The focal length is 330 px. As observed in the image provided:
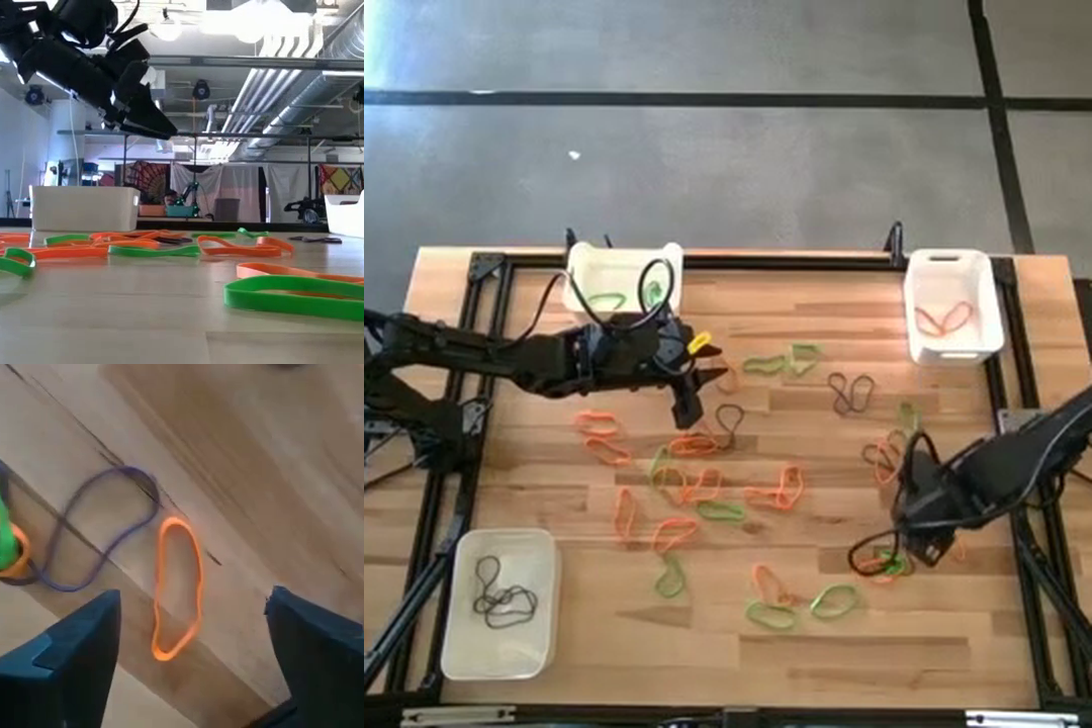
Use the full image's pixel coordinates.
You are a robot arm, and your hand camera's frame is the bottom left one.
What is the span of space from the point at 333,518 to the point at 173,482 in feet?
0.262

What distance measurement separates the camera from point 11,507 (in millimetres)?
145

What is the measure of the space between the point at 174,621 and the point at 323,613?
102 mm

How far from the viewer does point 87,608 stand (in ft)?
0.280

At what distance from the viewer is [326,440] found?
0.146m

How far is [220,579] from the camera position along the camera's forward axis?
6.65 inches

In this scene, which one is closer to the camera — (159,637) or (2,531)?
(2,531)

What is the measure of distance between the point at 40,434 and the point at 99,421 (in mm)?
25

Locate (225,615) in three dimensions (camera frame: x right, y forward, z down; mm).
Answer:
(23, 177, 37)

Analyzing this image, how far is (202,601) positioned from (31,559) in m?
0.088

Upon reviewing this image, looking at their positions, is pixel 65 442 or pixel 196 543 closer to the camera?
pixel 65 442

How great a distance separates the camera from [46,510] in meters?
0.147

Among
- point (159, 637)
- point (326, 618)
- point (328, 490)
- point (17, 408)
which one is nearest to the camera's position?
point (326, 618)

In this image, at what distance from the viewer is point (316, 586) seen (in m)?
0.175

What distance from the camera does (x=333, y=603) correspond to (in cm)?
18.0

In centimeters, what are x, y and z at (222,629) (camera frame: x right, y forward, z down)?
(2.2, 18.1, 4.6)

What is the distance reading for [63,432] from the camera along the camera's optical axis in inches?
5.32
